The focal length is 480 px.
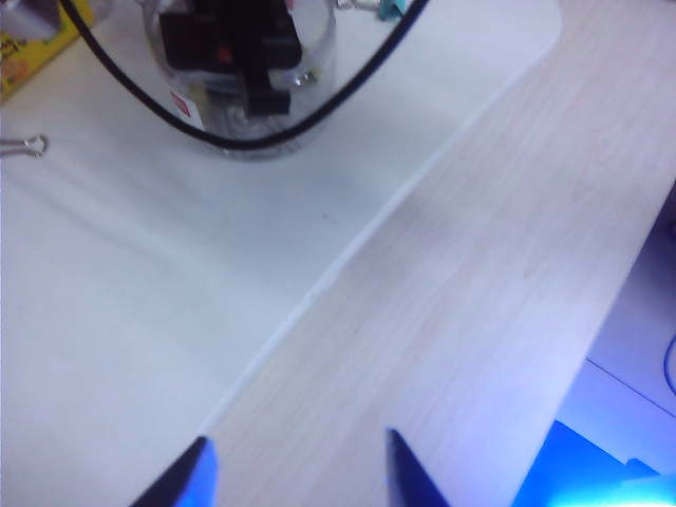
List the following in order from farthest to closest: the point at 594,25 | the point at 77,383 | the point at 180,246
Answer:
1. the point at 594,25
2. the point at 180,246
3. the point at 77,383

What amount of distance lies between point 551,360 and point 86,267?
28.3cm

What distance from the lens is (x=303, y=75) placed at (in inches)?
11.17

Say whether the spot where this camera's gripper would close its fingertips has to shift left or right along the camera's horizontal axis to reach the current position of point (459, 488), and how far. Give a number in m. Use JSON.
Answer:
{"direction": "right", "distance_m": 0.074}

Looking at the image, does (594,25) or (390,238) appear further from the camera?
(594,25)

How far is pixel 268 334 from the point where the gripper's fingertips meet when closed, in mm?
156

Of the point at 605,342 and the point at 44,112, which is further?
the point at 605,342

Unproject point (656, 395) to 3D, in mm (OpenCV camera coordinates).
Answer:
(701, 319, 1090)

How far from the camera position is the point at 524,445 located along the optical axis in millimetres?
289

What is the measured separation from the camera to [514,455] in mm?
287

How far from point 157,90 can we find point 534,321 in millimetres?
285

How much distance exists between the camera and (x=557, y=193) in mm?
359

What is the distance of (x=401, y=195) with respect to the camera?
28.4 cm

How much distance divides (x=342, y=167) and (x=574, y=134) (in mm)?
208

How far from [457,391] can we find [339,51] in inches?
9.23

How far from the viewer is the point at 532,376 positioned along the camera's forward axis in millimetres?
306

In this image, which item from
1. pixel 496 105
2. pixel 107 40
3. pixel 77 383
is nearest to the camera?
pixel 77 383

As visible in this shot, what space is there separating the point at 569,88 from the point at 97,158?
1.177 ft

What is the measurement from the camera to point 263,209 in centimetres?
27.5

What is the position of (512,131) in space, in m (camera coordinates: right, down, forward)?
(0.130, -0.097, 0.378)

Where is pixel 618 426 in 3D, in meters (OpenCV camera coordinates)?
(0.597, 0.377, 1.060)

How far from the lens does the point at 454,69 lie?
1.054 feet

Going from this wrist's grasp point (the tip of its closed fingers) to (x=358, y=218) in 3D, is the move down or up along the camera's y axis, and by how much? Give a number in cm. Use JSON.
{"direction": "up", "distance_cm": 5.9}

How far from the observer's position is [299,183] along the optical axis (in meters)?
0.283

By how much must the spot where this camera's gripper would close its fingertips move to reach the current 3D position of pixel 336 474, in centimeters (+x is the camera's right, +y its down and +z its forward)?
(0.3, 8.9, 18.3)

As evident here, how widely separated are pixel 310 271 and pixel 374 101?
12.3 centimetres

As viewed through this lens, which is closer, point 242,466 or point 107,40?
point 242,466
